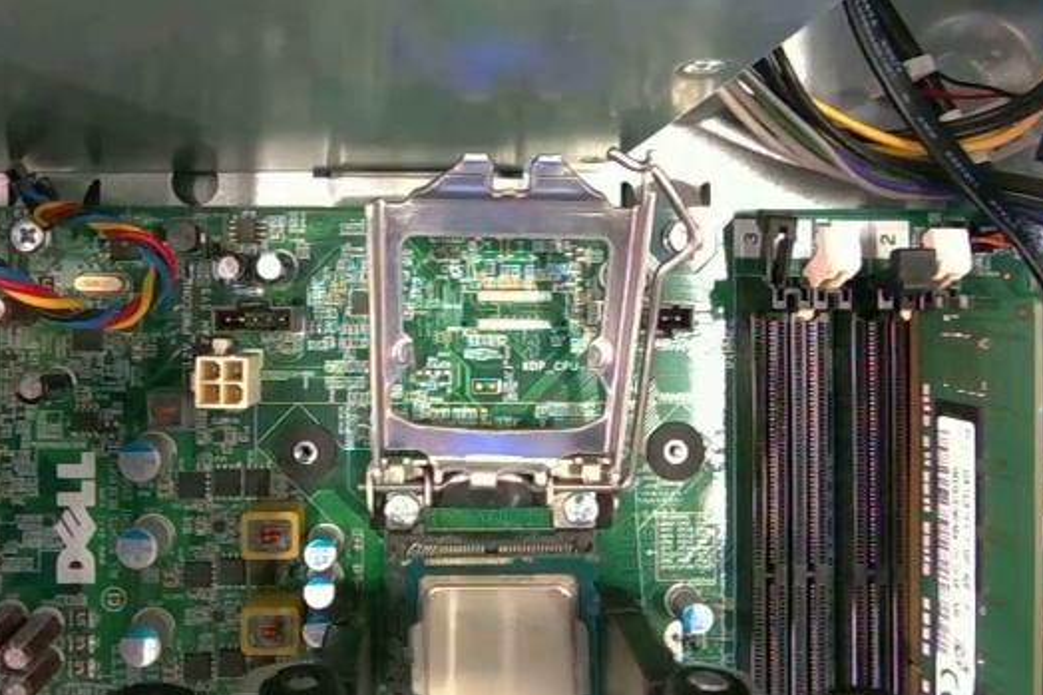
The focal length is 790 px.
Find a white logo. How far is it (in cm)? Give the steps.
Position in the image: (78, 568)
Endpoints: (75, 464), (75, 584)
Apparent span = 584 − 464 = 120 px
Actual span ≈ 2.4 cm
Depth = focal length × actual span / apparent span = 790 × 2.4 / 120 = 15.8 cm
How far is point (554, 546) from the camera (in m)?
0.155
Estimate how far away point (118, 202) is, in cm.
16.8
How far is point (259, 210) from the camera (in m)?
0.160
